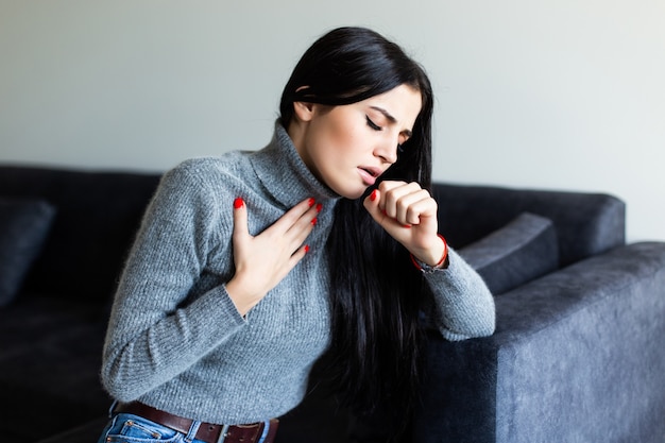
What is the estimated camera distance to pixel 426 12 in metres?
2.27

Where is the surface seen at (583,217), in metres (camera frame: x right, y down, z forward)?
(0.60, -0.01, 1.99)

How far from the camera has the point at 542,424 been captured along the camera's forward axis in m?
1.38

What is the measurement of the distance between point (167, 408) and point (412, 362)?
1.34 ft

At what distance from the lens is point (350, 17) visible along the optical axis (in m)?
2.38

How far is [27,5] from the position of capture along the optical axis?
3.19 m

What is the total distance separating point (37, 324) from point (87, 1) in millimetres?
1214

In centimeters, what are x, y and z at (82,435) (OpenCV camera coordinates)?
(-47, 40, 158)

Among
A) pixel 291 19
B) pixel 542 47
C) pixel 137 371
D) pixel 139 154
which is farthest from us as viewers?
pixel 139 154

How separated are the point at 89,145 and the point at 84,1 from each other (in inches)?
20.3

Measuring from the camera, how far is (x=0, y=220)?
270 centimetres

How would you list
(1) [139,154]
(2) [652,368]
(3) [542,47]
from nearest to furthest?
(2) [652,368], (3) [542,47], (1) [139,154]

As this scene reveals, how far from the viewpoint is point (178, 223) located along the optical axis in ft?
4.06

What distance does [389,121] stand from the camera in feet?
4.25

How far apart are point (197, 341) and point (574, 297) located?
686 millimetres

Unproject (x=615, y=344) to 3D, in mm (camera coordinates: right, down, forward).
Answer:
(538, 234, 1594)

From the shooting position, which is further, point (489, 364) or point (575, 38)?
point (575, 38)

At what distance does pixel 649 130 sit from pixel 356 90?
3.46 feet

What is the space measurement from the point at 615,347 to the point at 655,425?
36cm

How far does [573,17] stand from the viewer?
2.07 m

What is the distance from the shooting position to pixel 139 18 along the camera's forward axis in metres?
2.88

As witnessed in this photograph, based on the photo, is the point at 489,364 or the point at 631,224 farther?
the point at 631,224

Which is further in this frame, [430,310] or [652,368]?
[652,368]
